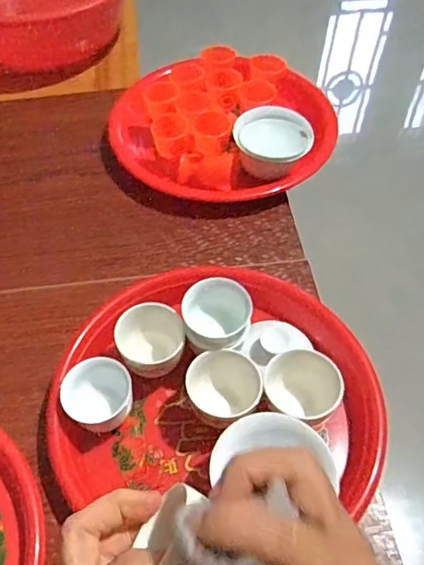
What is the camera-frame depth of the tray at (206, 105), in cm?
58.4
